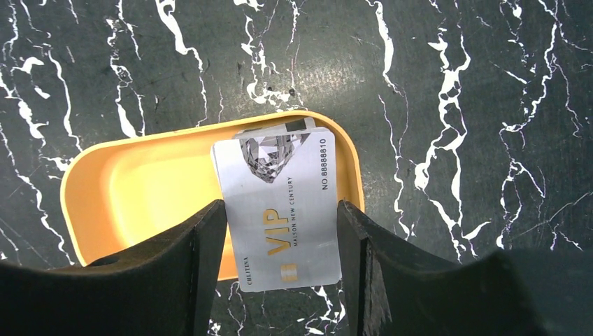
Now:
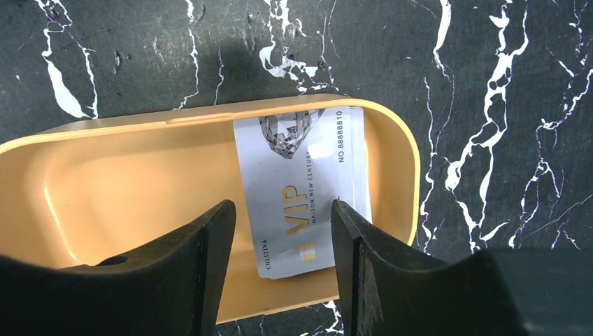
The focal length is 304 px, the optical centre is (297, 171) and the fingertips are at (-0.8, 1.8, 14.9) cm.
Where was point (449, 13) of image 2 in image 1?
[392, 45]
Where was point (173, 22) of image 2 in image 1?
[190, 73]
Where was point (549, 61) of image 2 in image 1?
[497, 73]
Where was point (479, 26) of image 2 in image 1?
[420, 51]
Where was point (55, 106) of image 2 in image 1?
[121, 132]
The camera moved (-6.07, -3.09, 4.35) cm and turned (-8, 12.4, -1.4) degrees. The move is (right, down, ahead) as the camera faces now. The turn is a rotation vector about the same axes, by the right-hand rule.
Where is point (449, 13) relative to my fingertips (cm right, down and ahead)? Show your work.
Match in image 1: (392, 45)
Lens distortion: small
With the camera's turn undone = (392, 45) rotated by (8, -12.4, 1.4) degrees = (331, 1)
Shift in x = 331 − 449 = -118 px
Pixels from centre = 331 − 297 = 34 px
Depth = (focal length × move right − pixels from centre × move ahead) ÷ shift = (304 × (-6.07) − 34 × 4.35) ÷ (-118) = (-1845.28 − 147.9) ÷ (-118) = -1993.18 ÷ (-118) = 16.9 cm
Right of the camera ≈ 8.6 cm
Down from the camera ≈ -8.9 cm
From the fingertips = (right, down, depth) − fingertips = (8.6, -8.9, 16.9) − (-0.8, 1.8, 14.9) = (9.4, -10.7, 2.0) cm
Between the fingers? no
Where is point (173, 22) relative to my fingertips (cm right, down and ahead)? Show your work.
Match in image 1: (190, 73)
Lens distortion: small
With the camera's turn undone = (190, 73) rotated by (8, -12.4, 1.4) degrees = (102, 5)
Shift in x = 102 − 173 = -71 px
Pixels from centre = 102 − 297 = -195 px
Depth = (focal length × move right − pixels from centre × move ahead) ÷ shift = (304 × (-6.07) − (-195) × 4.35) ÷ (-71) = (-1845.28 − (-848.25)) ÷ (-71) = -997.03 ÷ (-71) = 14.0 cm
Right of the camera = (x − centre x) × depth ÷ focal length = (173 − 297) × 14.0 ÷ 304 = -5.7 cm
Down from the camera = (y − centre y) × depth ÷ focal length = (22 − 171) × 14.0 ÷ 304 = -6.9 cm
From the fingertips = (right, down, depth) − fingertips = (-5.7, -6.9, 14.0) − (-0.8, 1.8, 14.9) = (-4.9, -8.7, -0.9) cm
Between the fingers? no
